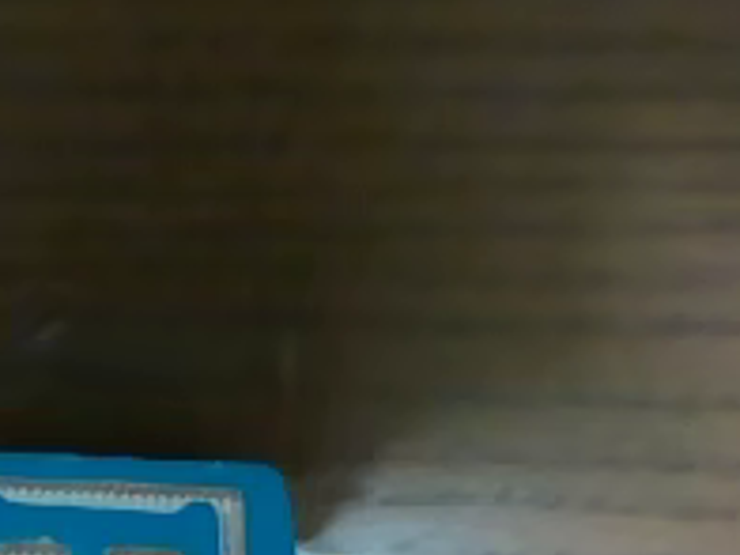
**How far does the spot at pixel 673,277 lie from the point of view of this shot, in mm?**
104 millimetres

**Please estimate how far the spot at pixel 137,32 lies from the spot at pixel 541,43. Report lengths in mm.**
30 millimetres

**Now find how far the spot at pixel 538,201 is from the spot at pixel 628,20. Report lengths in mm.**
15 millimetres

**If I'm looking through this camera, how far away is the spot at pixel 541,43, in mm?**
96 millimetres

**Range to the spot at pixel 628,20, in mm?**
97 millimetres

